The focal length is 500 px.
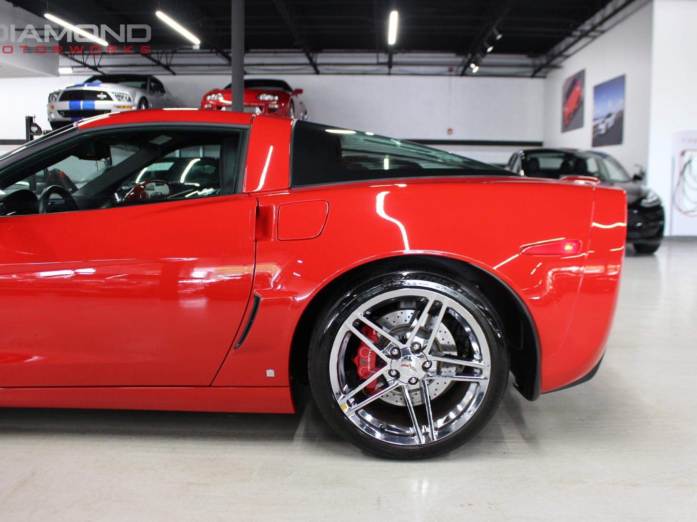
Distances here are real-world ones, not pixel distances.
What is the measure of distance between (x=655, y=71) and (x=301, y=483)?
1027 cm

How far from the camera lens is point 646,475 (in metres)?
1.54

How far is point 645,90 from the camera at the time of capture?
9392mm

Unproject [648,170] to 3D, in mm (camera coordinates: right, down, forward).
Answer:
(5524, -1672, 9197)

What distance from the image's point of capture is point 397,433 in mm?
1593

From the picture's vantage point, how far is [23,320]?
1575mm

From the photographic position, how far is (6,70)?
1282 centimetres

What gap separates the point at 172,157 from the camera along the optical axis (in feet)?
5.80

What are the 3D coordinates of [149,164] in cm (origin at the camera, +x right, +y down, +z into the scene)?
(-70, -34, 176)

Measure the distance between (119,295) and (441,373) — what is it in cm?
103

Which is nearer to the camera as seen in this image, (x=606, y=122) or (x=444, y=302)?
(x=444, y=302)

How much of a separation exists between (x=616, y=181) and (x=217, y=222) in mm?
6875

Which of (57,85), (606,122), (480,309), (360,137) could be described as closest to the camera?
(480,309)

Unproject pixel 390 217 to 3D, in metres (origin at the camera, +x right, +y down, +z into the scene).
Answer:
(0.13, -0.13, 1.53)

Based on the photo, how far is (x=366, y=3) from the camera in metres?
12.0

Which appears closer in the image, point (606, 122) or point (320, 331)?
point (320, 331)

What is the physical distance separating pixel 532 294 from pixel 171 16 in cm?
1190

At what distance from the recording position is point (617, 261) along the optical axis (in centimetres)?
154

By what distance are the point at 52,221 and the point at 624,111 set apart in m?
11.4

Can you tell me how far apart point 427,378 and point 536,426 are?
610 mm

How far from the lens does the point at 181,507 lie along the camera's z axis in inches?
53.9

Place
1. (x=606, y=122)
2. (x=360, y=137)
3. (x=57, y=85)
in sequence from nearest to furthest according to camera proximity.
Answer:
(x=360, y=137)
(x=606, y=122)
(x=57, y=85)

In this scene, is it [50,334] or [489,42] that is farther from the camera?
[489,42]
